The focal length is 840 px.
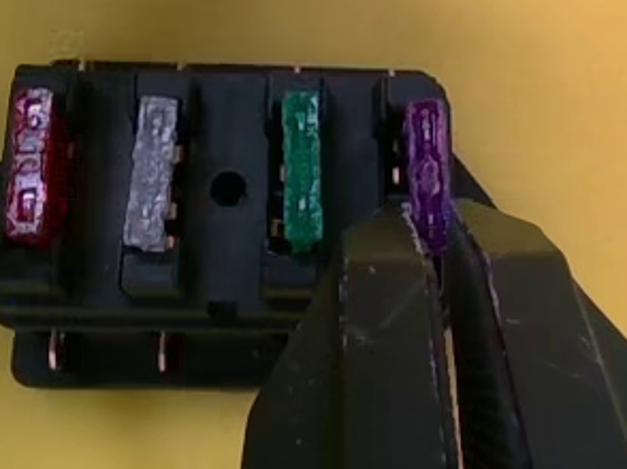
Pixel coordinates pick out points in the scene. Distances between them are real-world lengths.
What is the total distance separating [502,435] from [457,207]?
0.04 metres

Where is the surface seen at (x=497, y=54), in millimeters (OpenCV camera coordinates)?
(33, -32, 146)

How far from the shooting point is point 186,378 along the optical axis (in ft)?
0.43

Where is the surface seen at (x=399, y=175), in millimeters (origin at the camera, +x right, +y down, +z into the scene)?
(12, -8, 118)

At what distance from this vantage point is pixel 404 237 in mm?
87

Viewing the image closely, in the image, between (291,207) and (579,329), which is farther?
(291,207)

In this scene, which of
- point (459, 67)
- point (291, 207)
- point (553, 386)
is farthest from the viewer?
point (459, 67)

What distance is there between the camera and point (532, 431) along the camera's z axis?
0.207ft

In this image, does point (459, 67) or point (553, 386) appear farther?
point (459, 67)

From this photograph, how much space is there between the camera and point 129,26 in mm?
148

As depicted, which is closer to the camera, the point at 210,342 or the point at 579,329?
the point at 579,329

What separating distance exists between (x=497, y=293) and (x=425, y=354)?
0.01m

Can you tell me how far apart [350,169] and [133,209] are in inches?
1.22

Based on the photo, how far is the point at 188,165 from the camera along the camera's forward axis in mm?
125

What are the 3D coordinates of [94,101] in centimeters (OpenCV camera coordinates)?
(-3.3, -2.0, 12.9)

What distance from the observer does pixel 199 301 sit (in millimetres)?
120

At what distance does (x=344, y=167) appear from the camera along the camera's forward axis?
0.12 meters

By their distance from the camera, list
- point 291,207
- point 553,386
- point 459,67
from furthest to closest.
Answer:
point 459,67 → point 291,207 → point 553,386

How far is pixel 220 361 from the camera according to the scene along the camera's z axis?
13.1 centimetres

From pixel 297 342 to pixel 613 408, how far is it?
0.087 feet

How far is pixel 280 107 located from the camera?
0.405 feet

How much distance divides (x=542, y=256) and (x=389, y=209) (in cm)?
2.6
